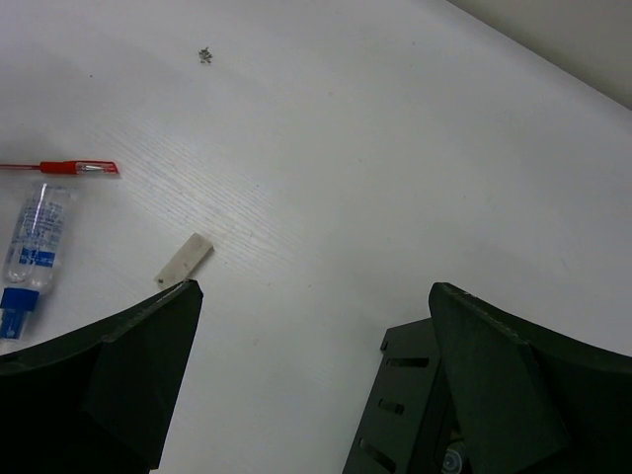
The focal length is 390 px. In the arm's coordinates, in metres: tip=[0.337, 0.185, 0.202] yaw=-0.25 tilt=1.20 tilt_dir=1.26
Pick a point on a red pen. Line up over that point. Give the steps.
Red pen: at (84, 167)
Where the gripper would land: (281, 335)
Offset right in the image ≈ -0.186 m
Offset up in the image ≈ 0.149 m
Image right, in the arm's axes = (cos(yaw), sin(yaw)) = (cos(-0.25), sin(-0.25)) = (0.969, -0.247)
Image up, in the arm's axes = (-sin(yaw), cos(yaw)) = (0.247, 0.969)
Move = offset right × image right + offset up × image up = -0.186 × (0.969, -0.247) + 0.149 × (0.247, 0.969) = (-0.143, 0.190) m
Target = tip + move = (0.337, 0.185) + (-0.143, 0.190) = (0.194, 0.375) m
Distance to move = √((-0.143)² + 0.190²) = 0.238 m
Lined up before moving (within 0.02 m)? 0.238 ≥ 0.02, so no
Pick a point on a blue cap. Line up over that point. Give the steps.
Blue cap: at (18, 301)
Where the gripper would land: (281, 335)
Offset right in the image ≈ -0.204 m
Offset up in the image ≈ 0.021 m
Image right, in the arm's axes = (cos(yaw), sin(yaw)) = (cos(-0.25), sin(-0.25)) = (0.969, -0.247)
Image up, in the arm's axes = (-sin(yaw), cos(yaw)) = (0.247, 0.969)
Move = offset right × image right + offset up × image up = -0.204 × (0.969, -0.247) + 0.021 × (0.247, 0.969) = (-0.192, 0.071) m
Target = tip + move = (0.337, 0.185) + (-0.192, 0.071) = (0.145, 0.256) m
Distance to move = √((-0.192)² + 0.071²) = 0.205 m
Lined up before moving (within 0.02 m)? 0.205 ≥ 0.02, so no
